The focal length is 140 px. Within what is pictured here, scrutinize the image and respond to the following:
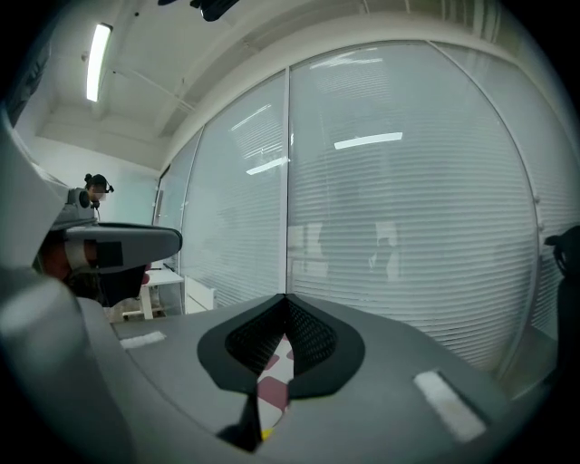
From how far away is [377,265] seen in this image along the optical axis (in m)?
0.363

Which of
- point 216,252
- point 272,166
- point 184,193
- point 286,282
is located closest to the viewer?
point 286,282

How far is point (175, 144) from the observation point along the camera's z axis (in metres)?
1.625

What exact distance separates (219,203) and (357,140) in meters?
0.752

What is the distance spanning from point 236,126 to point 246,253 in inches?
33.82

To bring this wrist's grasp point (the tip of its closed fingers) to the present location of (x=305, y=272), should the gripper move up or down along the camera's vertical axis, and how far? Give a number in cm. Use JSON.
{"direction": "down", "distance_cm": 10.0}

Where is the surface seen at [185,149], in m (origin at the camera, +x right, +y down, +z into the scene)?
(-1.278, -0.976, 1.284)

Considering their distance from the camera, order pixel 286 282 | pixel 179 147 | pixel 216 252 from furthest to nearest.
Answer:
pixel 179 147, pixel 216 252, pixel 286 282

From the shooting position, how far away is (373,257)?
1.216ft

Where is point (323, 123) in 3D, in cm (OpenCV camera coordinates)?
(13.9, -44.7, 48.9)

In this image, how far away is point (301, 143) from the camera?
52.9 cm

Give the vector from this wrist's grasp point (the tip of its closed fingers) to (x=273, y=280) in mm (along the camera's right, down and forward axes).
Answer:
(-61, 153, 418)

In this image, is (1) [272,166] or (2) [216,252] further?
(2) [216,252]

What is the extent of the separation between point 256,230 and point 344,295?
0.427 m

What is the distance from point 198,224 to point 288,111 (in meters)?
0.884

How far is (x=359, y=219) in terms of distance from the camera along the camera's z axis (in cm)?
40.2

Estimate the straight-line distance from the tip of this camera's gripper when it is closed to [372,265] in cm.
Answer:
37.1

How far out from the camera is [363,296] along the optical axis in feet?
1.212

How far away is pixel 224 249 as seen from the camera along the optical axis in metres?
0.681

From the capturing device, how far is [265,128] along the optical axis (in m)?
0.646

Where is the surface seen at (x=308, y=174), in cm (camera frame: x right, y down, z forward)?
(7.0, -21.0, 50.1)

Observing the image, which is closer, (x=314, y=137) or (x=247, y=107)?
(x=314, y=137)

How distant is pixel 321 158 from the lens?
1.580 ft

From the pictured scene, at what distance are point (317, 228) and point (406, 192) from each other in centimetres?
31.0

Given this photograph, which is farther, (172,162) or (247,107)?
(172,162)

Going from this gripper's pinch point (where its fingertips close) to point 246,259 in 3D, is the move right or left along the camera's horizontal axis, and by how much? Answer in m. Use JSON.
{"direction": "left", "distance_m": 0.195}

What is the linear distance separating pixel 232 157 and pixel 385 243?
2.910 feet
